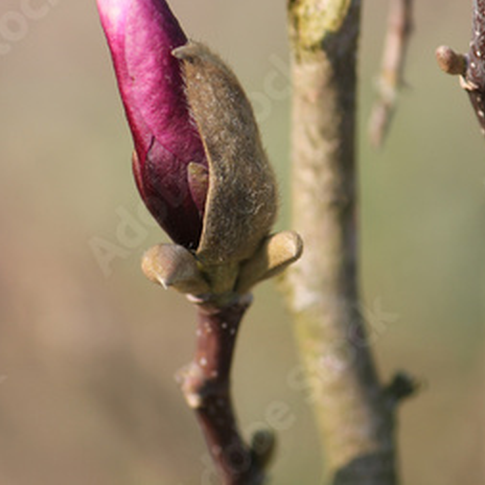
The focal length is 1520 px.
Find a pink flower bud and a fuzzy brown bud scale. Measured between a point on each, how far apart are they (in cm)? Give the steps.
Pink flower bud: pixel (150, 85), depth ≈ 18.2 cm
Fuzzy brown bud scale: pixel (227, 192), depth ≈ 17.8 cm
Gap in the image plane ≈ 1.6 cm
Depth gap = 18.2 - 17.8 = 0.4 cm
Distance = √(gap in the image plane² + depth gap²) = √(1.6² + 0.4²) = 1.6 cm
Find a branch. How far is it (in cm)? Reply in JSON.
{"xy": [219, 399], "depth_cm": 19.9}
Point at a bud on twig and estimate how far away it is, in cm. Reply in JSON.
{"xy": [188, 140], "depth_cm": 18.4}
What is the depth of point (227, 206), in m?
0.18
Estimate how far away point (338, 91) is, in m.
0.21
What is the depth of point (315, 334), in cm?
22.6
